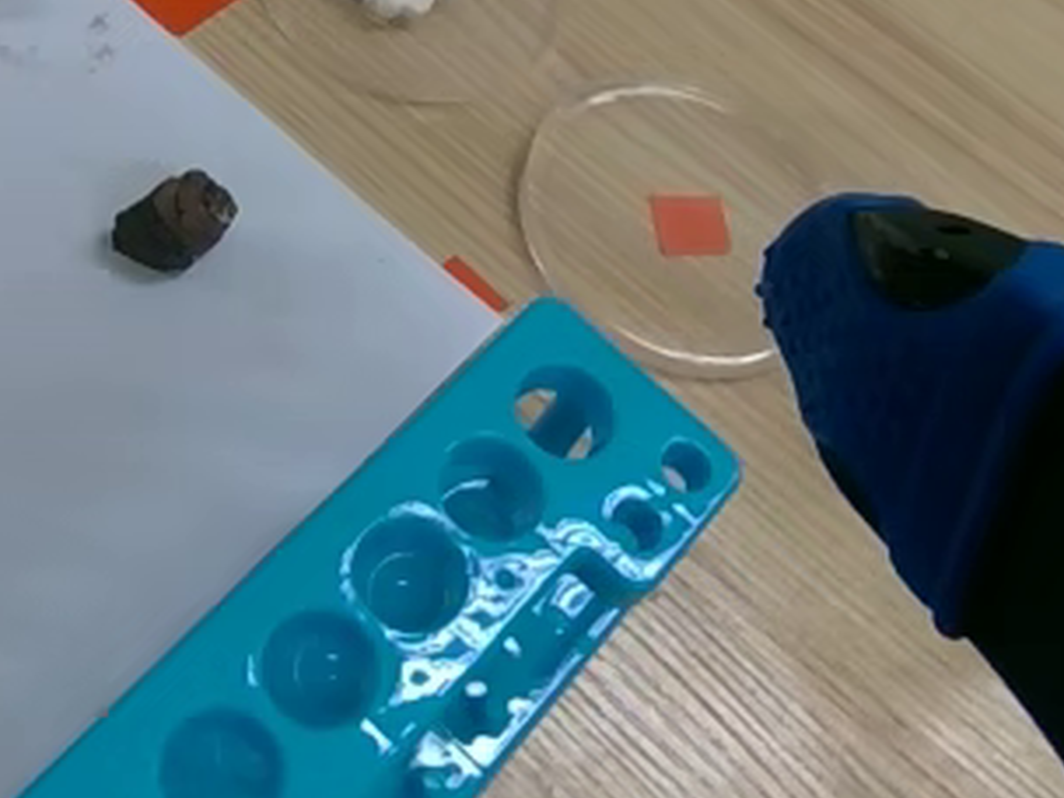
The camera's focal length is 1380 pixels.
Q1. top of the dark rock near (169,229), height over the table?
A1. about 2.1 cm

